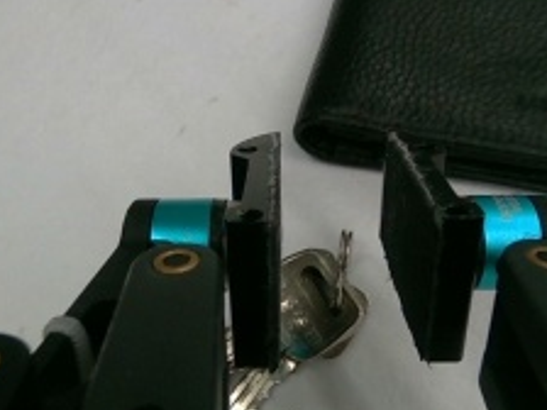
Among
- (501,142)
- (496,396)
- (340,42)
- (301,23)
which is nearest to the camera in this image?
(496,396)

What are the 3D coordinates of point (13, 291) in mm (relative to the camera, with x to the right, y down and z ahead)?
(-71, 24, 147)

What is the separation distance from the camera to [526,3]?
14.4 cm

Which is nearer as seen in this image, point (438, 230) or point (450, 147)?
point (438, 230)

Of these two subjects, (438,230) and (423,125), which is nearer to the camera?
(438,230)

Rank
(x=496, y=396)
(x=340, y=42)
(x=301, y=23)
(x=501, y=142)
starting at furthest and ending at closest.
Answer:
(x=301, y=23) → (x=340, y=42) → (x=501, y=142) → (x=496, y=396)

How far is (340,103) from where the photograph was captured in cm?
13.6

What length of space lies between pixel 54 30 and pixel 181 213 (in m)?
0.142

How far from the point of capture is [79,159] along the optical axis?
6.52 inches

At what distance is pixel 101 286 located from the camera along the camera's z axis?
8.0 centimetres

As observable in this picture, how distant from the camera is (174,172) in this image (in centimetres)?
15.8

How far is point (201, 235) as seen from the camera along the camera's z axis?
8.5 cm

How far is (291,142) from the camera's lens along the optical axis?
0.156 m

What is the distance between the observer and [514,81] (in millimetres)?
133

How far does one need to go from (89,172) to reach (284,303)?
7.5 cm

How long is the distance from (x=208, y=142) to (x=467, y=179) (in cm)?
7.5

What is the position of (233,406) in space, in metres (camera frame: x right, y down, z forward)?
(-0.009, 0.046, 0.122)

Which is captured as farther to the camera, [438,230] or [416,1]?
[416,1]

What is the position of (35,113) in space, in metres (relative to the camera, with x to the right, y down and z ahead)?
(-0.079, -0.030, 0.178)

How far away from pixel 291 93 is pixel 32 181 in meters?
0.084

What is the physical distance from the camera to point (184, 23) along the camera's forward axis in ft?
0.614

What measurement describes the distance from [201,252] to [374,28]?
0.322 feet

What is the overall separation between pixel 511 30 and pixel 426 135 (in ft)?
0.136
